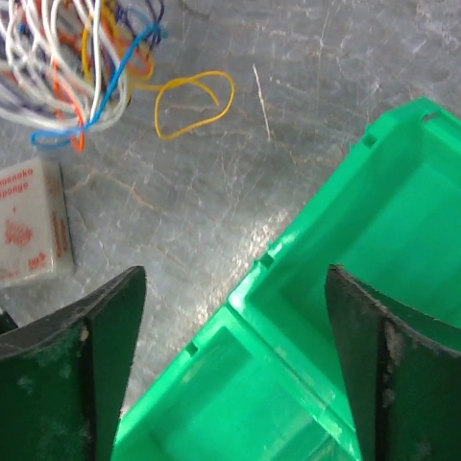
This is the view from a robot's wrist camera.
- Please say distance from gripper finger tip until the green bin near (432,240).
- The gap between the jaw tips and the green bin near (432,240) is about 17.7 cm.
